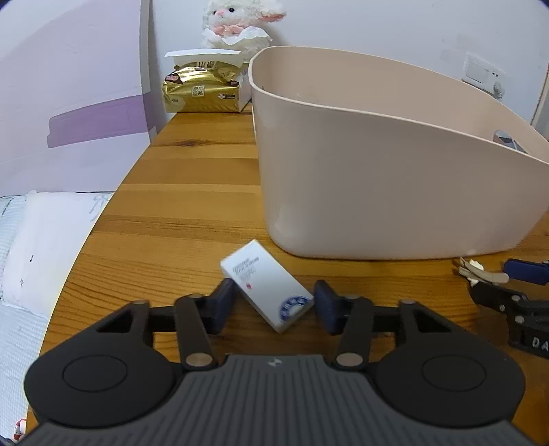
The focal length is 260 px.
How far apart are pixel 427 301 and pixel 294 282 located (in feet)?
0.348

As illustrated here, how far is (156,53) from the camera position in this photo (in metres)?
0.481

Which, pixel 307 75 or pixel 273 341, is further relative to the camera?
pixel 307 75

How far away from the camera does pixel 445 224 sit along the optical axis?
14.3 cm

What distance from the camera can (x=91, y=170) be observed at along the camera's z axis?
1.896ft

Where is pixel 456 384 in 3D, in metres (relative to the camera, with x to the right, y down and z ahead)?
(0.044, 0.039, 0.041)

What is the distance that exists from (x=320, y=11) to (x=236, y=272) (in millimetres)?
576

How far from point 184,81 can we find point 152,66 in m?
0.270

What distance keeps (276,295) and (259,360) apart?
9.5 cm

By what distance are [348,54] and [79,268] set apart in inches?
13.72

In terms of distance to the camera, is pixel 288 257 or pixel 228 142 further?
pixel 228 142

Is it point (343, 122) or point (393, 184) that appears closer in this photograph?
point (343, 122)

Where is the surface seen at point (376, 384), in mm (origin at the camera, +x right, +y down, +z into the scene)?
(24, 38, 49)

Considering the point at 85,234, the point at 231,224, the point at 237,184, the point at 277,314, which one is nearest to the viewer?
the point at 277,314

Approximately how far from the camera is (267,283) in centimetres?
16.0

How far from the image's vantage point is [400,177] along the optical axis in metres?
0.116

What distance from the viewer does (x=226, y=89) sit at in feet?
1.151

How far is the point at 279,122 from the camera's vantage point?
109 millimetres

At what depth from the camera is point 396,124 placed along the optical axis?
9.4 cm

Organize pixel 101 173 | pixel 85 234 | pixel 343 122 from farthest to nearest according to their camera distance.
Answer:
pixel 101 173 → pixel 85 234 → pixel 343 122

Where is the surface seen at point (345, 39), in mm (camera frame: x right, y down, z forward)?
(161, -421, 464)

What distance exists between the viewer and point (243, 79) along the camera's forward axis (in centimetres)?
36.2

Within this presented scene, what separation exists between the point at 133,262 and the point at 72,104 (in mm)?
600
